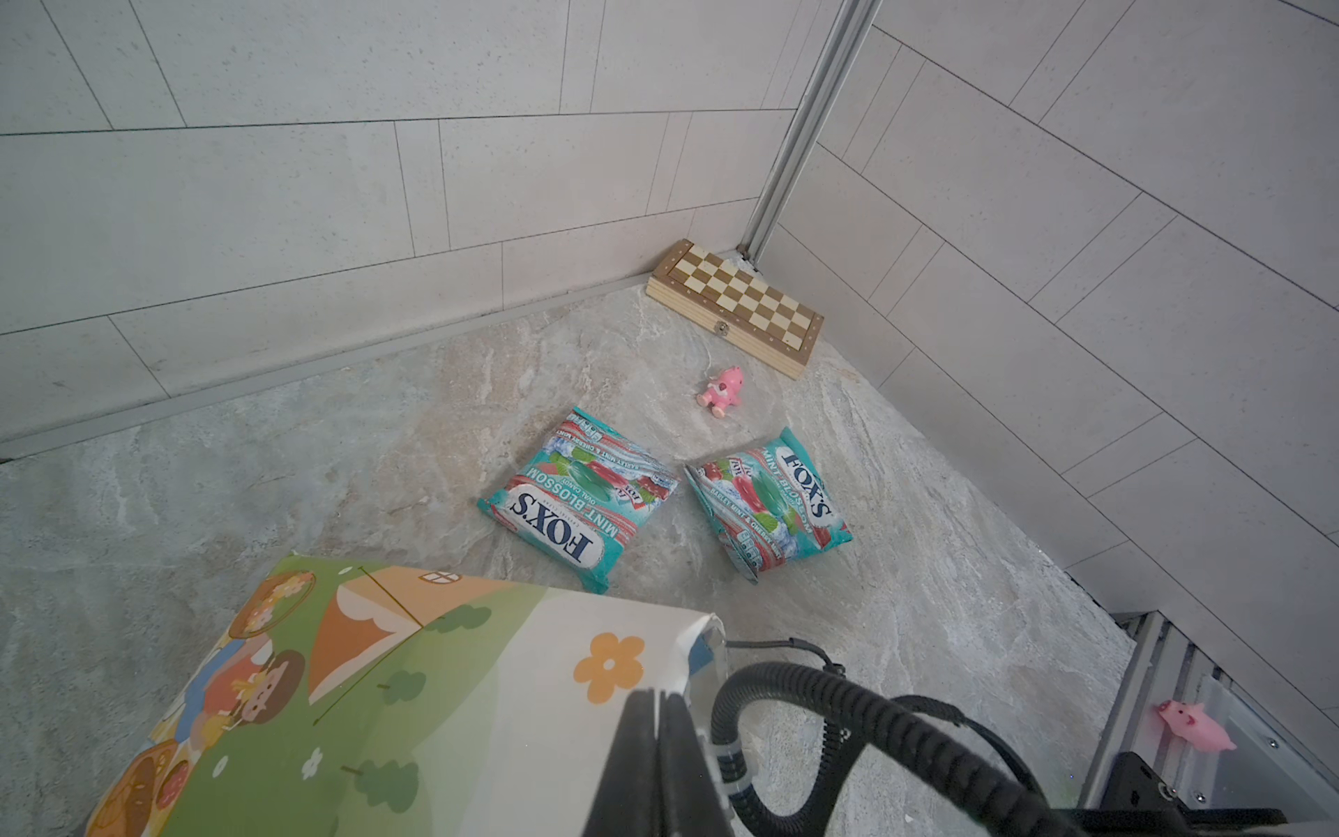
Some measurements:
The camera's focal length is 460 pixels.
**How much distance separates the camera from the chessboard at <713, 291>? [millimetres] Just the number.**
661

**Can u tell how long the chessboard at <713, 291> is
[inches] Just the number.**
9.5

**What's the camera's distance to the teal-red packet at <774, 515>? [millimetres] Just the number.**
466

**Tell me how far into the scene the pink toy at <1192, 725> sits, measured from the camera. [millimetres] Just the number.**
479

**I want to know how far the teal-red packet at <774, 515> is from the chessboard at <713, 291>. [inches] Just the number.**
13.2

